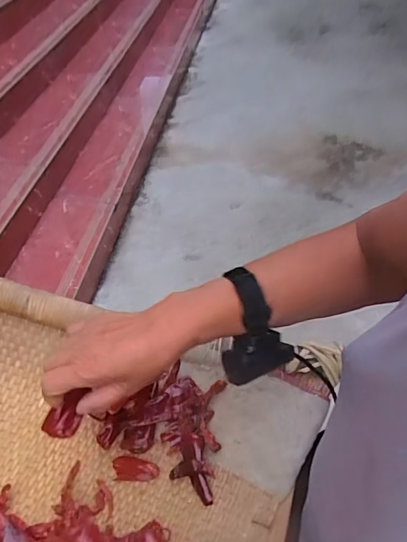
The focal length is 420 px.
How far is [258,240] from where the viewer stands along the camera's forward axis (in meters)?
2.213

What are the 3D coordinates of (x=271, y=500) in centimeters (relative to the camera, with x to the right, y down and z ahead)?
(6.9, 23.1, 40.9)

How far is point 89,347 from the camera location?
365mm

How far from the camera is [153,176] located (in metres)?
2.426

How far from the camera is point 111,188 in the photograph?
2.294 m

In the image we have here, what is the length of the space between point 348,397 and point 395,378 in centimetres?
6.2

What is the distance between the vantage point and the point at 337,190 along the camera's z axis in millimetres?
2356

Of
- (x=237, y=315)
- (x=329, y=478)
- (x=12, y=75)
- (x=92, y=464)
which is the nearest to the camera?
(x=329, y=478)

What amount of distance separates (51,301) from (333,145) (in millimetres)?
2544

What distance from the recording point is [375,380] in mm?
283

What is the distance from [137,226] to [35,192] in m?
0.503

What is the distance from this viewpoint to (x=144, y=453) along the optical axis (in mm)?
474

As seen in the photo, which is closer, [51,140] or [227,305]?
[227,305]

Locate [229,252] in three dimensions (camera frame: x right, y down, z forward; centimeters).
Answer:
(12.4, -8.9, 211.0)

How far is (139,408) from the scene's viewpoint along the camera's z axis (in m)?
0.482

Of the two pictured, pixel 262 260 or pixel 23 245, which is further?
pixel 23 245

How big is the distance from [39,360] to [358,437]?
1.373ft

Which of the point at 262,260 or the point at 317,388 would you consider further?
the point at 317,388

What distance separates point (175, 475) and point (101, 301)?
1298mm

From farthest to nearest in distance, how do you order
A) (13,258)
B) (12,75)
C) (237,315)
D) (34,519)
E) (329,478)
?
(12,75) > (13,258) > (34,519) > (237,315) > (329,478)

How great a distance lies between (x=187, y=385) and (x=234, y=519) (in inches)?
6.20

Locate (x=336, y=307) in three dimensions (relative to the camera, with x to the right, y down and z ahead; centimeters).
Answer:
(13.1, 3.7, 42.6)

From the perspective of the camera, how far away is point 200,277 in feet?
6.449
